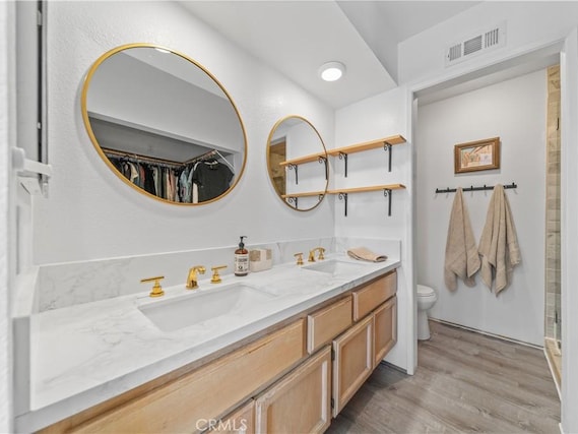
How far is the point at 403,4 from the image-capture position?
5.15 feet

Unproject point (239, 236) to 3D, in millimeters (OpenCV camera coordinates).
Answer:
(-277, 110, 1393)

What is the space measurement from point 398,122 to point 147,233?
69.7 inches

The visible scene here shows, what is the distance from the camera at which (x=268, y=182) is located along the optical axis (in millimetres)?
1566

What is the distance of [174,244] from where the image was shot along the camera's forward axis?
1140 mm

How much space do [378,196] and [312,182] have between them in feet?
1.75

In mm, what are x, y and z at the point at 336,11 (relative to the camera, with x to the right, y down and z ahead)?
(233, -985, 1162)

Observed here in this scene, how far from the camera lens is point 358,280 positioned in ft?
4.09

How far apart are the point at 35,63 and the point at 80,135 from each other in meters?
0.49

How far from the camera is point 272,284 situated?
44.9 inches

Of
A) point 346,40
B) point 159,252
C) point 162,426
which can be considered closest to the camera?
point 162,426

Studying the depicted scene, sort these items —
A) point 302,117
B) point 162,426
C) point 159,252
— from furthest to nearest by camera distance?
1. point 302,117
2. point 159,252
3. point 162,426

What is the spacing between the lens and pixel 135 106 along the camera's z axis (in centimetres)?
105

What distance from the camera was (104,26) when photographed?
98 centimetres

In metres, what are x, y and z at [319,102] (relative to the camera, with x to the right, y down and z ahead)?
(0.26, -0.95, 2.00)

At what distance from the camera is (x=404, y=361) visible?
1738 millimetres

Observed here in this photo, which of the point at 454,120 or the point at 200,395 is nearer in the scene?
the point at 200,395

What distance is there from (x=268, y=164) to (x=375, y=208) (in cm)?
93

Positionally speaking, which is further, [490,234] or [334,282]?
[490,234]

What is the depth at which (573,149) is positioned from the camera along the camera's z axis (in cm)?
115

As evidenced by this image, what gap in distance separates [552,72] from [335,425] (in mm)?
3117

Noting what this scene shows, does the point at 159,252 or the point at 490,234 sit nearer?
the point at 159,252

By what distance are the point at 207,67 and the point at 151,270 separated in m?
1.03
